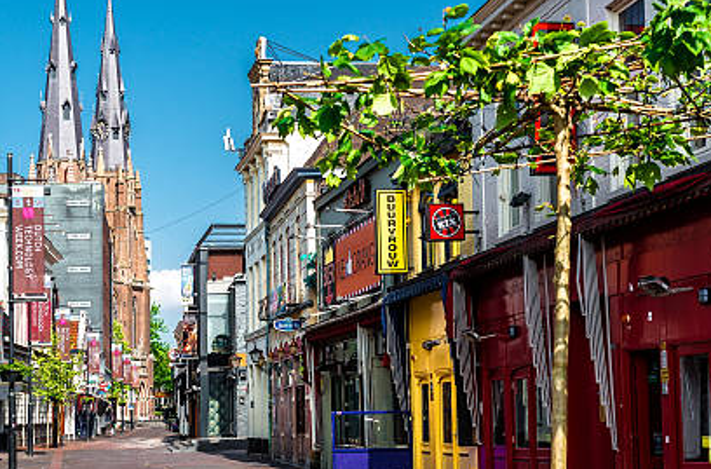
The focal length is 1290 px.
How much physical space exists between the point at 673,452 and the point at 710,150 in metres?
3.74

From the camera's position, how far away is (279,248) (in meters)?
45.1

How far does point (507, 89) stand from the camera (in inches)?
277

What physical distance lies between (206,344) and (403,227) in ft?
166

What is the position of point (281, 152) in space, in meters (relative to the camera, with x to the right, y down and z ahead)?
(-2.78, -3.08, 48.44)

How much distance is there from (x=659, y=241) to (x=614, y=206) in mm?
937

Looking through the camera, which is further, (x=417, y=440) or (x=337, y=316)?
(x=337, y=316)

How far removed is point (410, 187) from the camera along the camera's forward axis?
27.5ft

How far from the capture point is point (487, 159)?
2182cm

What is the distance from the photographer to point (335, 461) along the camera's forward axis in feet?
85.8

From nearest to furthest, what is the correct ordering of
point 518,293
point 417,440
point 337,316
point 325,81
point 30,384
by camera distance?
point 325,81 → point 518,293 → point 417,440 → point 337,316 → point 30,384

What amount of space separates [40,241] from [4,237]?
3456 mm

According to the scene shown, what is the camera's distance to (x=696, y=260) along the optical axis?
15.4 metres

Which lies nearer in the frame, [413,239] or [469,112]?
[469,112]

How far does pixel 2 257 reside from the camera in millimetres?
56966

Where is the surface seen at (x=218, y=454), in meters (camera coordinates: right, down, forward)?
(-5.93, 9.52, 55.51)

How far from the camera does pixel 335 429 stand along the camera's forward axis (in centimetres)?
3393

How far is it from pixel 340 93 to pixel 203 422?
2799 inches

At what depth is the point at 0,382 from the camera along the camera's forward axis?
54231 millimetres

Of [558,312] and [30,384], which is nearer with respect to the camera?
[558,312]

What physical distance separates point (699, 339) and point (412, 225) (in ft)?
41.5

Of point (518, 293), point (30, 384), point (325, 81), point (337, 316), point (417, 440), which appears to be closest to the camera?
point (325, 81)

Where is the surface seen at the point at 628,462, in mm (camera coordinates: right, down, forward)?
(3651, 3057, 17216)
